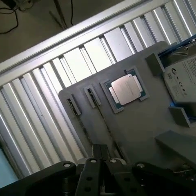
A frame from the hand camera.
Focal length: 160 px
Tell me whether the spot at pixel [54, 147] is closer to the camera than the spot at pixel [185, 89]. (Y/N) N.
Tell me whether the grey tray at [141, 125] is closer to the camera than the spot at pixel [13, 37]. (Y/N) Y.
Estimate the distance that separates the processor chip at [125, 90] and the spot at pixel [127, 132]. 7.4cm.
